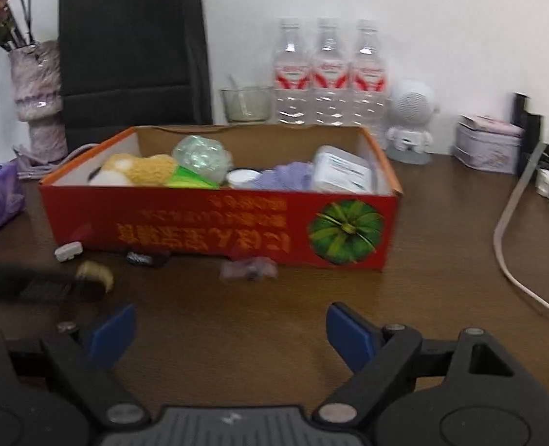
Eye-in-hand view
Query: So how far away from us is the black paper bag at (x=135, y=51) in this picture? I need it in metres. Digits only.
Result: 0.490
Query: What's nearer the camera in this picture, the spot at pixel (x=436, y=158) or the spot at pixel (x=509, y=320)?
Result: spot at pixel (x=509, y=320)
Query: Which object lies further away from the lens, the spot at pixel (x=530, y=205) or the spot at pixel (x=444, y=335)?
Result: spot at pixel (x=530, y=205)
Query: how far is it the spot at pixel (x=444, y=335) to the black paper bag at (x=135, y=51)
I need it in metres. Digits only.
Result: 0.549
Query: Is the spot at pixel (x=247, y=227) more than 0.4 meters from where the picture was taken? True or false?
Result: False.
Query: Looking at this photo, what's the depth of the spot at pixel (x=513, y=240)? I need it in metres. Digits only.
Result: 0.339
